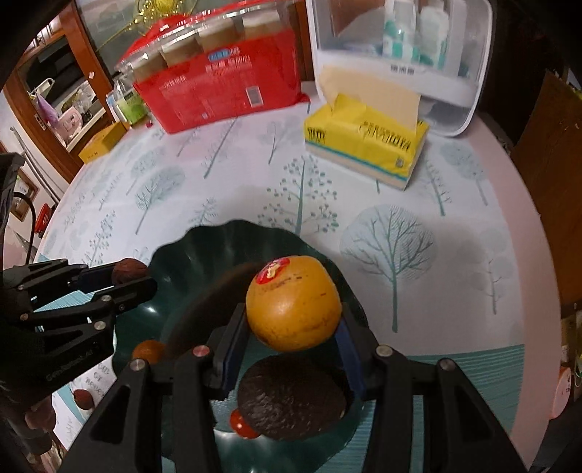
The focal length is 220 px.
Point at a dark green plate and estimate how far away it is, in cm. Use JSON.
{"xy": [184, 266], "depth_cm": 19.9}
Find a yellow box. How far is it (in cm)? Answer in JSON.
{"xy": [348, 133], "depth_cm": 20.6}
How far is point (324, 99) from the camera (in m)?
0.284
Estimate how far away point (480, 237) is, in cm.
18.2
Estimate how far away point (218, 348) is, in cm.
7.5
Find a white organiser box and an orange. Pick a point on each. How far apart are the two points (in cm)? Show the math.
White organiser box: pixel (449, 92), depth: about 18.0 cm
Orange: pixel (294, 306), depth: about 9.3 cm
Gap in the image plane: about 31.1 cm
Depth gap = 18.0 - 9.3 = 8.7 cm
Straight-line distance = sqrt(gap in the image plane^2 + depth gap^2) = sqrt(31.1^2 + 8.7^2) = 32.3 cm
